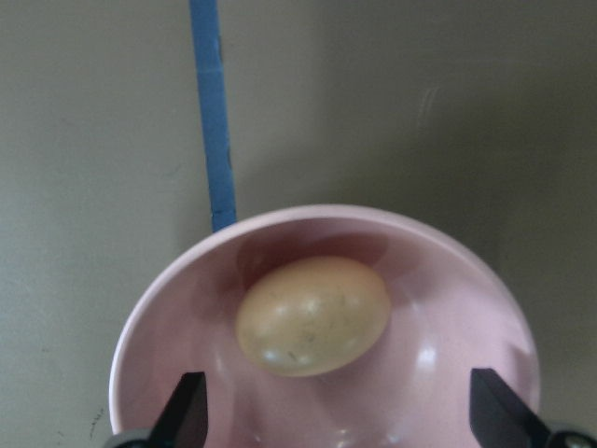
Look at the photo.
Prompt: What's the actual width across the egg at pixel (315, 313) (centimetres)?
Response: 5.9 centimetres

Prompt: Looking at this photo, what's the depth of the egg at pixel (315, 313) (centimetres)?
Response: 15.3 centimetres

